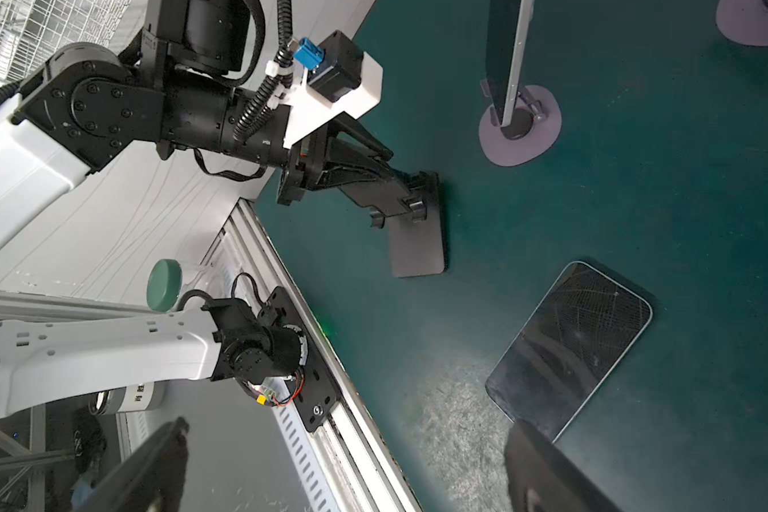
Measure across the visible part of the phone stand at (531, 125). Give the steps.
True size ≈ 8.3 cm
Edge pixels: (480, 122), (561, 127)
Apparent size = √((561 − 480)² + (127 − 122)²) = 81 px
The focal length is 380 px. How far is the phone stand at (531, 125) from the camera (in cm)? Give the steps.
Distance = focal length × true size ÷ apparent size = 380 × 8.3 ÷ 81 = 38.9 cm
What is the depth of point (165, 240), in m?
0.727
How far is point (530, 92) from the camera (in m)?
0.416
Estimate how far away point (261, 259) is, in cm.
66.0
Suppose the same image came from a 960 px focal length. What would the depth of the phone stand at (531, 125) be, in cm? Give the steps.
Distance = focal length × true size ÷ apparent size = 960 × 8.3 ÷ 81 = 98.4 cm
